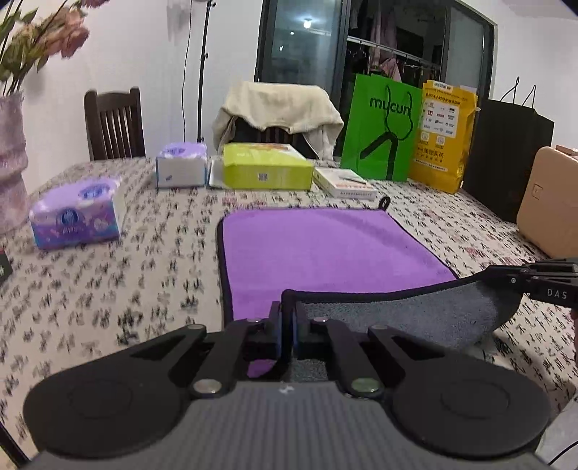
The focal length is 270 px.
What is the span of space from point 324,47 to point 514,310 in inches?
86.77

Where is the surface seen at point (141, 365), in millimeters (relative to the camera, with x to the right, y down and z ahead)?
(-40, 34, 61)

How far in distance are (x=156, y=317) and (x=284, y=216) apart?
0.237m

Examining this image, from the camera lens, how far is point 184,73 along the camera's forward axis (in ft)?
4.544

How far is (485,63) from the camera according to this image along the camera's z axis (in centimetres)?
172.7

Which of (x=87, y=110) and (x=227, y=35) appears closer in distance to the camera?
(x=87, y=110)

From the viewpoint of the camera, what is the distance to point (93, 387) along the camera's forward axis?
4.7 centimetres

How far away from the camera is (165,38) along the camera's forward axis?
1146 millimetres

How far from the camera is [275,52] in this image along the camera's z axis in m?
1.691

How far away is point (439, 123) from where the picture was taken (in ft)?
1.958

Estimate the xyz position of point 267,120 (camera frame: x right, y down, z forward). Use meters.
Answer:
(-0.104, -0.629, 1.308)

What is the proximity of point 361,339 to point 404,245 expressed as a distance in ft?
1.004

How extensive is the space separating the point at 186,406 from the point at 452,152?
2.588 ft

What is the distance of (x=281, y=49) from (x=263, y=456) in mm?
2233

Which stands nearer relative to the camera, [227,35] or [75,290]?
[75,290]

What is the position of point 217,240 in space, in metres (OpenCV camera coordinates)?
(-0.088, -0.001, 0.333)

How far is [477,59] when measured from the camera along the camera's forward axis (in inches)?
68.28

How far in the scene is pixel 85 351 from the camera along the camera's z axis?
16.3cm

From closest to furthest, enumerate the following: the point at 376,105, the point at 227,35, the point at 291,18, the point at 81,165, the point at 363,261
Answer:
the point at 363,261 < the point at 376,105 < the point at 81,165 < the point at 227,35 < the point at 291,18

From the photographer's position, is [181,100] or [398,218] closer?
[398,218]

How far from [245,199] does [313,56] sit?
6.265 feet

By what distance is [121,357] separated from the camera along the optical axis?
2.47 inches

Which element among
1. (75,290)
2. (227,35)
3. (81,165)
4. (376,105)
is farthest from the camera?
(227,35)
